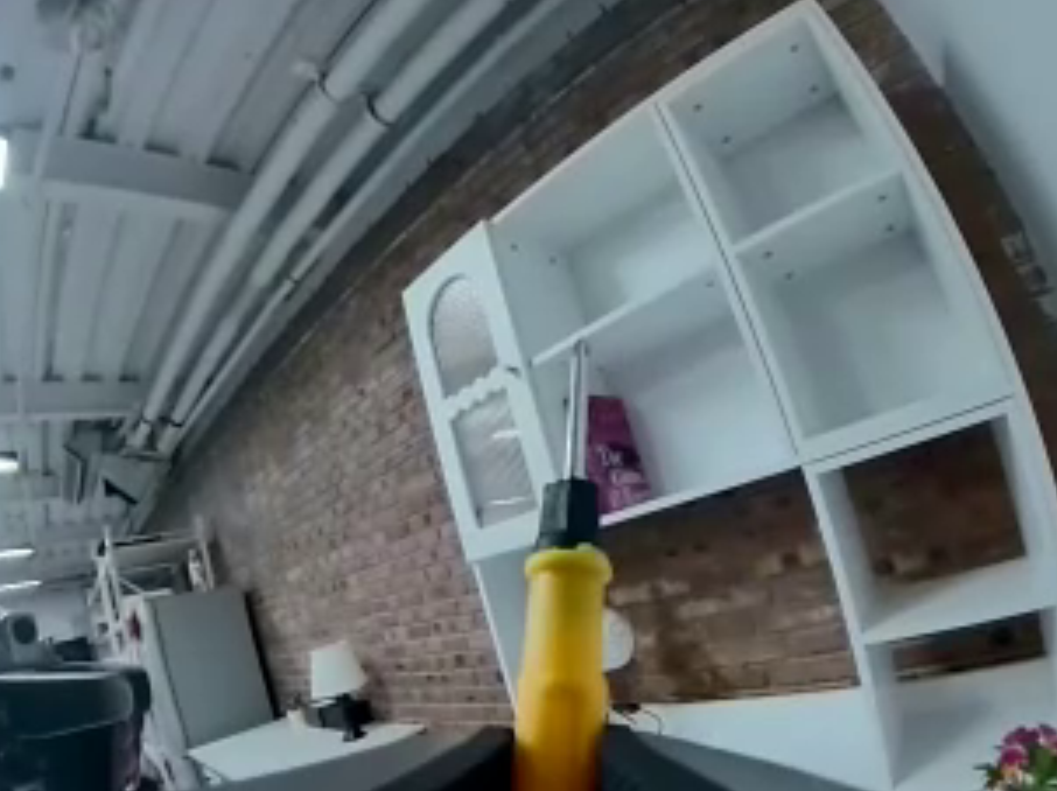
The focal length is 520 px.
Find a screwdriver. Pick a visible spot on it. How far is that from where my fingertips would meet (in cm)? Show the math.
Where the fingertips would meet: pixel (533, 722), depth ≈ 10.7 cm
Screwdriver: pixel (558, 740), depth ≈ 10.3 cm
Ahead = object depth - fingertip depth = 10.3 - 10.7 = -0.4 cm
Right of the fingertips ≈ 0.5 cm
Down from the fingertips ≈ 0.2 cm
Straight-line distance = √(ahead² + right² + down²) = √((-0.4)² + 0.5² + 0.2²) = 0.7 cm
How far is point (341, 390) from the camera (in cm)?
201.6
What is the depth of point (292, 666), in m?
2.53
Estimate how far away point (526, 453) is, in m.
1.00
